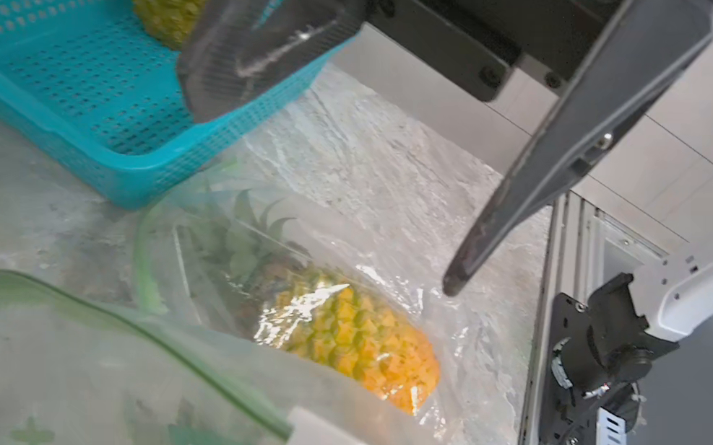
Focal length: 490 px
the depth at the surface at column 58, row 107? Use a full sentence.
From the lens, the surface at column 58, row 107 is about 20.8 inches away.
the depth at the surface at column 107, row 263? Use a full sentence.
From the lens, the surface at column 107, row 263 is about 17.8 inches away.
the depth at the surface at column 462, row 19? Use a full sentence.
From the lens, the surface at column 462, row 19 is about 5.9 inches away.
the depth at the surface at column 391, row 163? Use a full sentence.
From the lens, the surface at column 391, row 163 is about 24.9 inches away.
